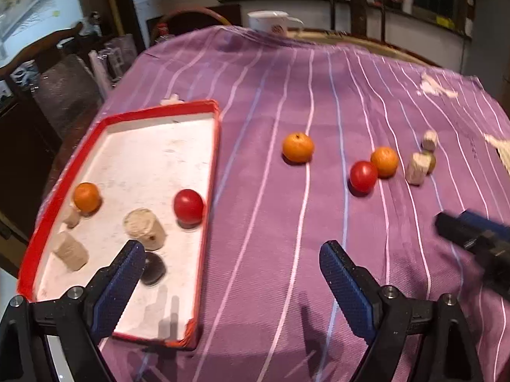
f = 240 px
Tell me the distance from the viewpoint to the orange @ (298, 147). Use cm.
Estimated at 24.5 cm.
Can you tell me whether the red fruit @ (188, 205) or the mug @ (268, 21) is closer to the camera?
Closer: the red fruit
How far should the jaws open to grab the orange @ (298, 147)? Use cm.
I'd estimate 3.5 cm.
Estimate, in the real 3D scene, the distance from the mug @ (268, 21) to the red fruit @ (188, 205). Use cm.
49.9 cm
